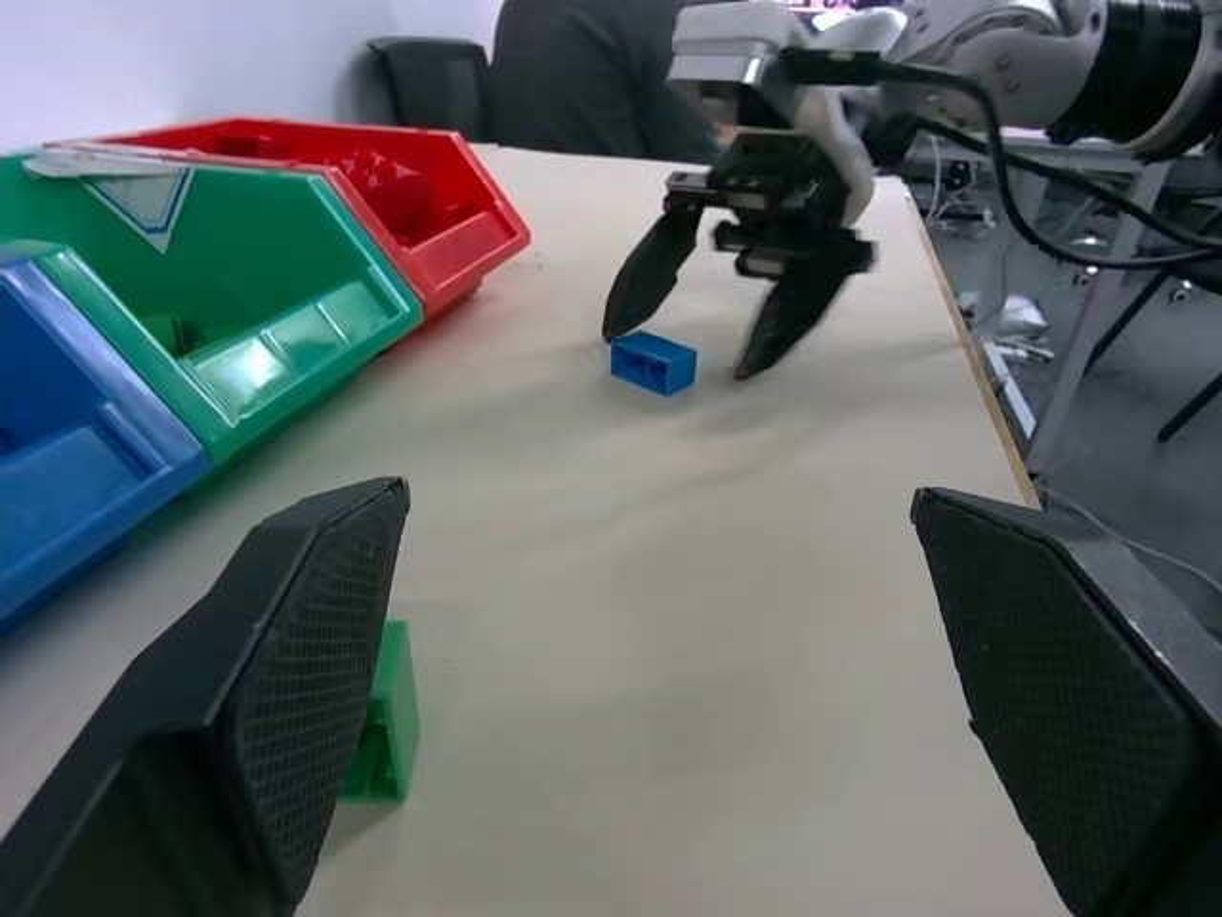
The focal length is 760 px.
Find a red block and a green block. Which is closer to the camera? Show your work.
Red block: pixel (417, 186), depth ≈ 36.8 cm
Green block: pixel (379, 772), depth ≈ 15.2 cm
Depths: 15.2 < 36.8
Closer to the camera: green block
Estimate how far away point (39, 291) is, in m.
0.185
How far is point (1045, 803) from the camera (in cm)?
7.2
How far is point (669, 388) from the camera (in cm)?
31.2
